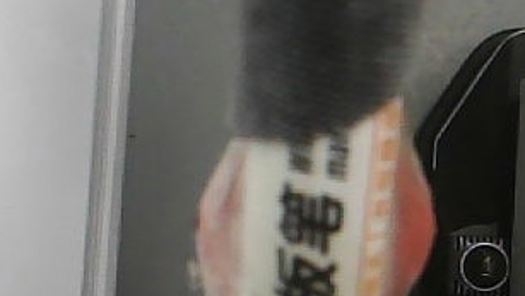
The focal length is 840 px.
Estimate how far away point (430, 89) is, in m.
1.04
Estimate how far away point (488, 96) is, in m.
0.90
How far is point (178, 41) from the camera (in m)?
1.05
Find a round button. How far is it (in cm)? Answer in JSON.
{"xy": [483, 266], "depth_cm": 84.4}
